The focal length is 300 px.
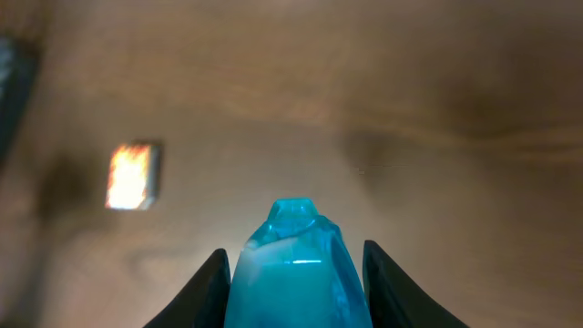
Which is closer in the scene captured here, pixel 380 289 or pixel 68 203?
pixel 380 289

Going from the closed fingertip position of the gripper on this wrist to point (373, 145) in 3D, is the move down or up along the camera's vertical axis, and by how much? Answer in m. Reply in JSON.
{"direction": "up", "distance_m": 0.055}

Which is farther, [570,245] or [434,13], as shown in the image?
[434,13]

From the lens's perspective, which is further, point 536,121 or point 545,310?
point 536,121

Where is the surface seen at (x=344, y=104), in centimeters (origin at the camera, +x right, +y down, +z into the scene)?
(6.8, -7.1, 36.0)

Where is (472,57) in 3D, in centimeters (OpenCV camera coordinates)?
(21.2, -12.1, 33.9)

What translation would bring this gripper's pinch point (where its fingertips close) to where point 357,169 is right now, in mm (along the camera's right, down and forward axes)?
(81, -27, 251)

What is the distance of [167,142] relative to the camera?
1.311 feet

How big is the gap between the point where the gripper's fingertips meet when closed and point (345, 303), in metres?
0.03

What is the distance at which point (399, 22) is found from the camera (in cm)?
36.1

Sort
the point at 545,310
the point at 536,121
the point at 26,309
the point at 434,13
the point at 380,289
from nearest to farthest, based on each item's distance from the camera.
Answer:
the point at 380,289 < the point at 545,310 < the point at 536,121 < the point at 434,13 < the point at 26,309

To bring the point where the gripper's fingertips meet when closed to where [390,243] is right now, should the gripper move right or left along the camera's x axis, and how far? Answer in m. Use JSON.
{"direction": "right", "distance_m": 0.113}

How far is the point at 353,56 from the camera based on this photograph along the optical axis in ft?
1.20

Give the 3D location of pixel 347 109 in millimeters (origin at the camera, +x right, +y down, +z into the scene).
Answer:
(71, -64, 358)

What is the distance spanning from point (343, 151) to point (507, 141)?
17.7 centimetres

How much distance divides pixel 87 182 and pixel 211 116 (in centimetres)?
20.5

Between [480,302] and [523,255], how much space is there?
65mm

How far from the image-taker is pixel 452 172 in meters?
0.33

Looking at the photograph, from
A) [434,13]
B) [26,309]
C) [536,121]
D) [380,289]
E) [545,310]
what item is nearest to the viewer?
[380,289]

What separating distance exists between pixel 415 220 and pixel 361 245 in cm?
6.6

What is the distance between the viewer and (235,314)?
7.3cm

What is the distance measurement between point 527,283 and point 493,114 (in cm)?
18.0

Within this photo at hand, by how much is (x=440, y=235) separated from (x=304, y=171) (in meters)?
0.17

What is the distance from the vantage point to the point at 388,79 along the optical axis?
35.4 cm

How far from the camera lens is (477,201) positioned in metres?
0.32

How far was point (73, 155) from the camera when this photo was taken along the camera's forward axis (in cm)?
42.7

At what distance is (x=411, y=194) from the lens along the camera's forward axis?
33.1 cm
